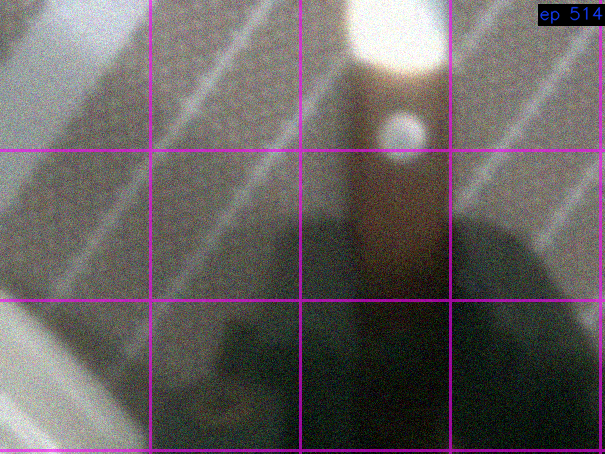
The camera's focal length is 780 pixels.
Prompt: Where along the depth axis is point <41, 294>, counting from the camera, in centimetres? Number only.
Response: 11.4

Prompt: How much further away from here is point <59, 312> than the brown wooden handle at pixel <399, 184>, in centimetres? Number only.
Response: 2.3

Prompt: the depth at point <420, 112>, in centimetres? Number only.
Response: 9.1

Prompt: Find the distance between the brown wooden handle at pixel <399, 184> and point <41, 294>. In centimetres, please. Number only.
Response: 5.6

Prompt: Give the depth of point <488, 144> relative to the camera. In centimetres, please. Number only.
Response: 11.6

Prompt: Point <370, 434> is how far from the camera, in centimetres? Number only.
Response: 9.1

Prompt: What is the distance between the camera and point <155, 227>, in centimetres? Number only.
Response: 11.4

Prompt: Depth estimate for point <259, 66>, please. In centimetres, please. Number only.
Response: 11.3

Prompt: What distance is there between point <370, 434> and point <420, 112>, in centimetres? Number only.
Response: 3.8

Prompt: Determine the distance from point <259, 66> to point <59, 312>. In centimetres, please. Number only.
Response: 4.6

